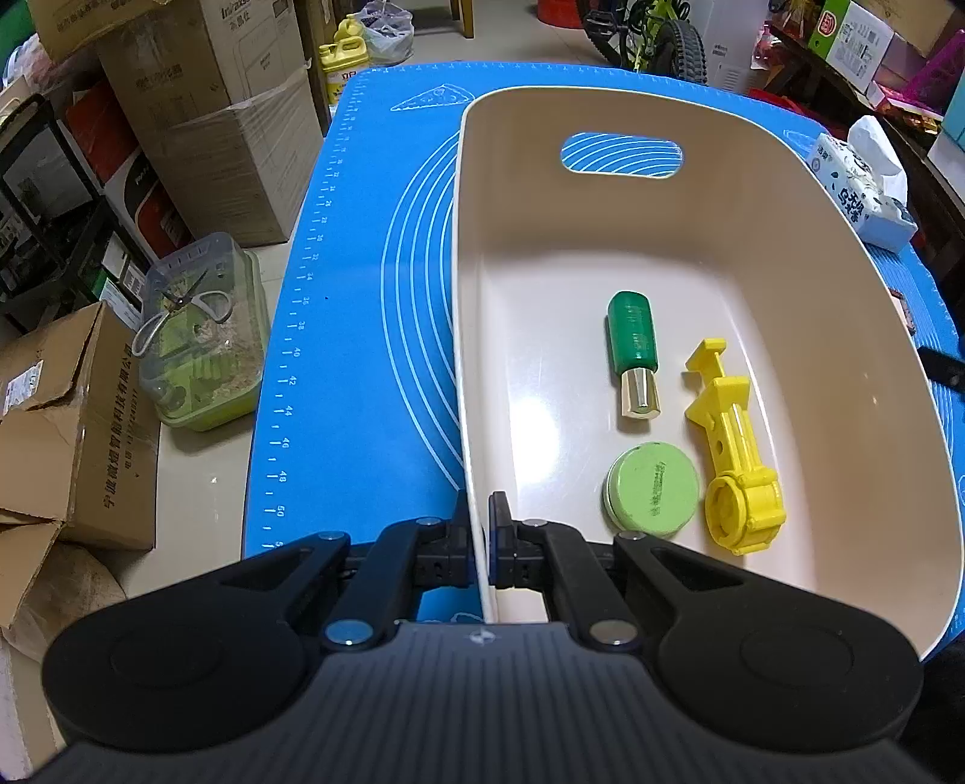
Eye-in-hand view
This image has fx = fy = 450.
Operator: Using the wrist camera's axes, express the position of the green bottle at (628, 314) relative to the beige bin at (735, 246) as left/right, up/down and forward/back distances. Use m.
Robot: Left 0.093 m, down 0.058 m and back 0.021 m.
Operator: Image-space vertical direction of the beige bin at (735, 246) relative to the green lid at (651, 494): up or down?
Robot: Up.
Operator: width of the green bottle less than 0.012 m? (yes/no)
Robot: No.
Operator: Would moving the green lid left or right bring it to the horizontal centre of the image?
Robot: Left.
